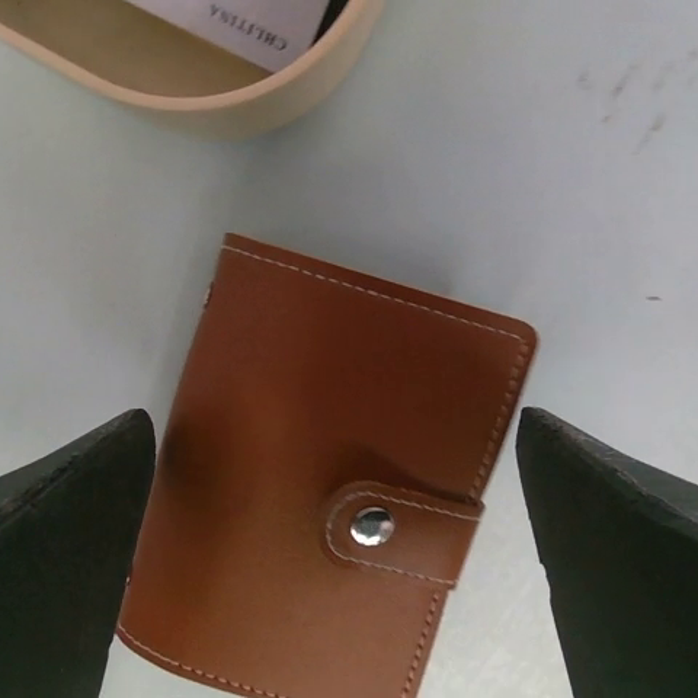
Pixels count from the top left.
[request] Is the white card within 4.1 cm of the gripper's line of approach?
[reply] No.
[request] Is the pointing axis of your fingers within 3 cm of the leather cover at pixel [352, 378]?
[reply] Yes.
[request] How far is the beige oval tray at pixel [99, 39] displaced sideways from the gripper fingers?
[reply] 5.6 cm left.
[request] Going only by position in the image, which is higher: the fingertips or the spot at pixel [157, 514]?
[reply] The fingertips.
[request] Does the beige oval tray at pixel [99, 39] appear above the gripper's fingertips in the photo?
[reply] Yes.
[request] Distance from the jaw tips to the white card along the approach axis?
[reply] 6.4 cm.
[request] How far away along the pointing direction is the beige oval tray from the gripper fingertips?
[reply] 7.2 cm.
